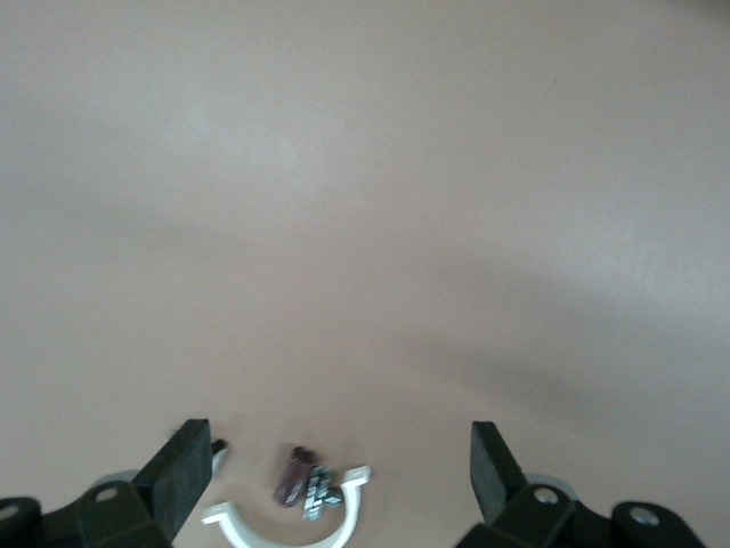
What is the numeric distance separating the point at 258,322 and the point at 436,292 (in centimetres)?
19.7

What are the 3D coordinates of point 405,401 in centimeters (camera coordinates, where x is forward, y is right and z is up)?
(49.2, 4.1, -13.6)

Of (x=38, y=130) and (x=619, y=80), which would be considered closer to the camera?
(x=619, y=80)

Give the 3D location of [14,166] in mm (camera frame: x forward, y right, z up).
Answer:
(476, -385, 123)

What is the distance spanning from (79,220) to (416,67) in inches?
15.61

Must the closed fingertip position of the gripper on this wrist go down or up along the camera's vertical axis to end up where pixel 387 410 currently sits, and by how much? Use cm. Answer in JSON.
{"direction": "down", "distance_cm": 8.5}

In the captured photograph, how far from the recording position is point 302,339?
48.8 centimetres

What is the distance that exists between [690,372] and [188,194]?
56.8cm

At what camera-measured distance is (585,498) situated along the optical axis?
19.59 inches

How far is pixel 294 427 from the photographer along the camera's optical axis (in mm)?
506

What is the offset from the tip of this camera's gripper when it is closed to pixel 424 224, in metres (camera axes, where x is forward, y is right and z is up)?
(0.295, 0.069, 0.119)

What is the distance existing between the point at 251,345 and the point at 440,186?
268mm

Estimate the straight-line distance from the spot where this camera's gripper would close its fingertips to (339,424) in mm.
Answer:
353

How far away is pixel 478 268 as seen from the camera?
464 millimetres

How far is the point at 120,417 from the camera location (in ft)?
1.697

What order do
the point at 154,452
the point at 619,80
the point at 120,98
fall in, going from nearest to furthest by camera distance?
1. the point at 619,80
2. the point at 120,98
3. the point at 154,452

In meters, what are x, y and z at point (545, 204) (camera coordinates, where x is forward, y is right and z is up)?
(0.449, 0.181, 0.075)

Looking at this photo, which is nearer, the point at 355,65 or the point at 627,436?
the point at 355,65

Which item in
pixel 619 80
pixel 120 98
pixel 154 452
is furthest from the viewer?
pixel 154 452

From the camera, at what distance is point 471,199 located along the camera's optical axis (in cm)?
45.3

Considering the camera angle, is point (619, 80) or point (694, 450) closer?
point (619, 80)

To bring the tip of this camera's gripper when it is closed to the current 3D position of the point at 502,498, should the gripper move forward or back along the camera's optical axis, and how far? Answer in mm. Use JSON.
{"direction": "back", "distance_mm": 48}

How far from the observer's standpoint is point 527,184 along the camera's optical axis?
44.7 centimetres

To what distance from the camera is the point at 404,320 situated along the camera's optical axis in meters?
0.478

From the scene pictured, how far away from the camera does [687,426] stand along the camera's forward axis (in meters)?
0.477

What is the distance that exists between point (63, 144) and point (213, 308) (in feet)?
0.777

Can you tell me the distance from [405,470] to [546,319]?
0.766ft
